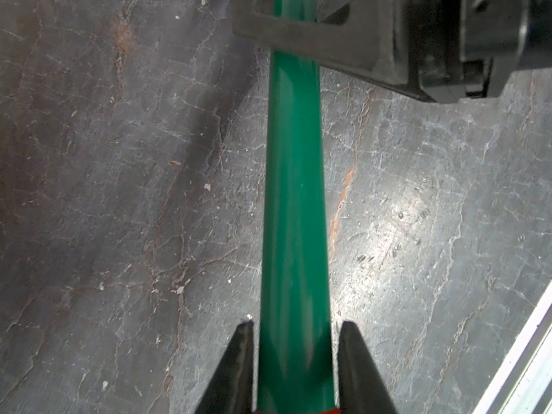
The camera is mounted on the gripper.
Compared with the spot at (341, 389), is the spot at (529, 402) closer to the camera? Answer yes or no. No
How far off is the spot at (122, 343) from whoever took this picture, in inches? Around 8.2 inches
Estimate how far from the lens the spot at (33, 239) is. Report lengths in inches. Around 7.9 inches
i need the depth for the spot at (97, 371)
Report lengths in inches. Around 8.2 inches
